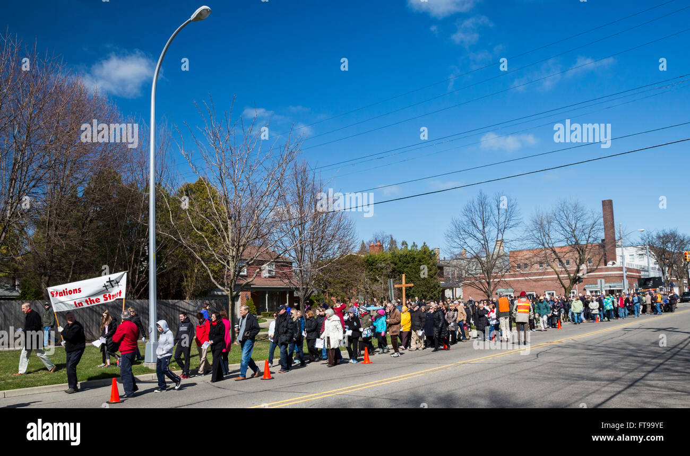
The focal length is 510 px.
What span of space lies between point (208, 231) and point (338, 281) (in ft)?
31.8

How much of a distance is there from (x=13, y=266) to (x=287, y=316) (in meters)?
18.4

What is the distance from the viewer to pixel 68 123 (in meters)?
23.3

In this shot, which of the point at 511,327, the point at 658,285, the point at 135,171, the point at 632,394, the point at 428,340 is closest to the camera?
the point at 632,394

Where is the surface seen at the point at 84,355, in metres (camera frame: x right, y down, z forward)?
(-9.22, 4.51, 17.92)

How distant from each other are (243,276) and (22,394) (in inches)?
1263

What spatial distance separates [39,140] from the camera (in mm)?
21656

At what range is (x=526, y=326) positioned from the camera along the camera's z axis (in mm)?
20234

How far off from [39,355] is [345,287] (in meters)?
25.6

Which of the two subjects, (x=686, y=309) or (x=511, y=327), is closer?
(x=511, y=327)

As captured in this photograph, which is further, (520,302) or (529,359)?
(520,302)

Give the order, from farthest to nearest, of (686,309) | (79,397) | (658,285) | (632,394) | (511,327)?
(658,285) > (686,309) > (511,327) > (79,397) > (632,394)

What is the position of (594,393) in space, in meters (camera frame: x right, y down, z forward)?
(4.47, 2.96, 9.09)

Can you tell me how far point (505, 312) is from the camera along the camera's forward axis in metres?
20.6

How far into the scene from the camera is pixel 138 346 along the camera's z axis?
67.5ft

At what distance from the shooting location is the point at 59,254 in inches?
961

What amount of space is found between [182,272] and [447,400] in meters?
27.0

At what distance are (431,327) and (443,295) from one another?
42.2 m

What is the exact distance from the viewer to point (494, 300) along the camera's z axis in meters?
24.1

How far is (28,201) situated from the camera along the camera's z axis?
21.4 metres

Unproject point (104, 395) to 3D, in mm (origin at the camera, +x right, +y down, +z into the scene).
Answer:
(-5283, 3670, 11109)

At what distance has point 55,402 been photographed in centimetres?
1042

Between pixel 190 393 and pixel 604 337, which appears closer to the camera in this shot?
pixel 190 393
